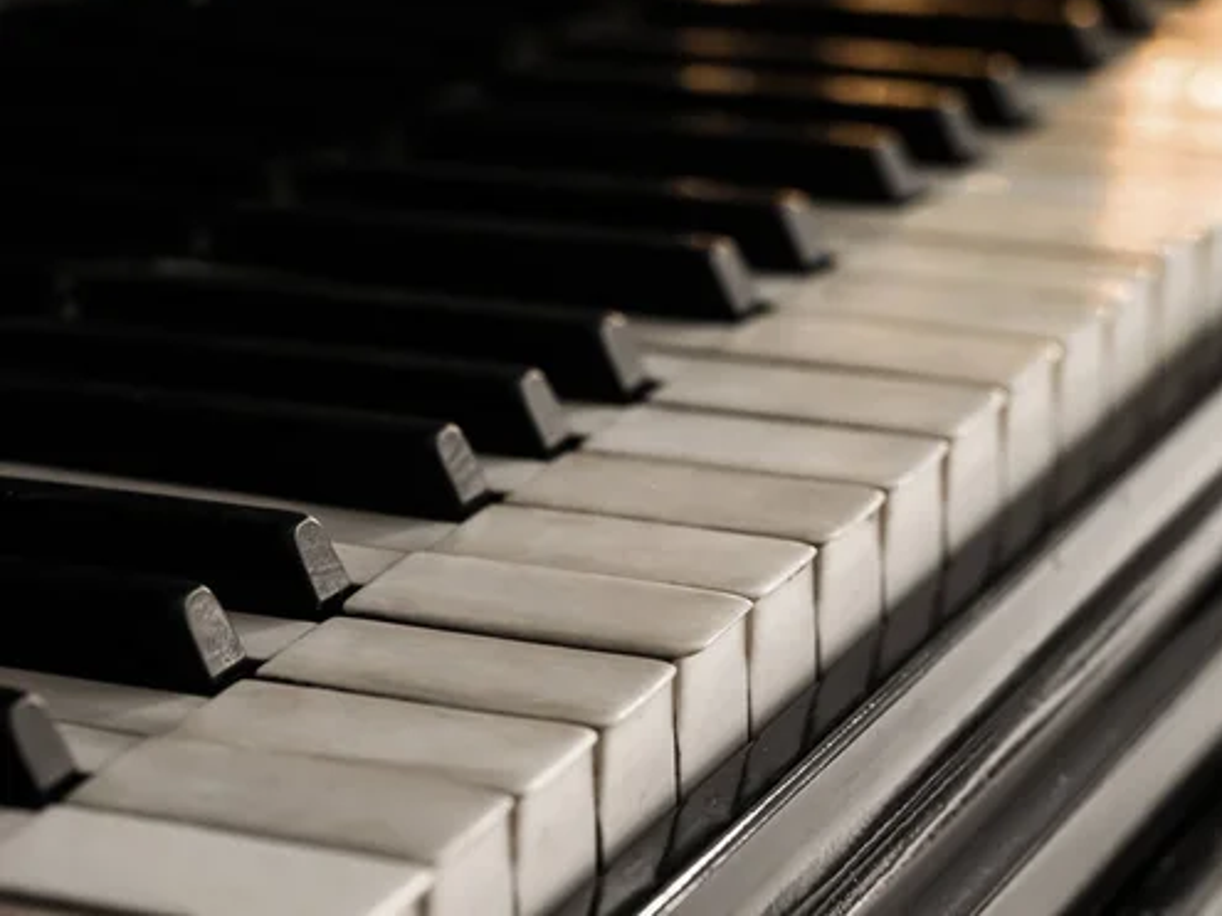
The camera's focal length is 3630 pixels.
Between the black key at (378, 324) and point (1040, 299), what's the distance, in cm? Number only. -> 8.1
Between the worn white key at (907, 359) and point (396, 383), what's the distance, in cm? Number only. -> 6.2
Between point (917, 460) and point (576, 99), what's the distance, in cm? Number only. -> 14.3
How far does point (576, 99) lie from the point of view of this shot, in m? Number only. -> 0.520
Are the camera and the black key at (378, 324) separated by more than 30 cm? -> Yes
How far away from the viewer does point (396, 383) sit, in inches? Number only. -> 15.9
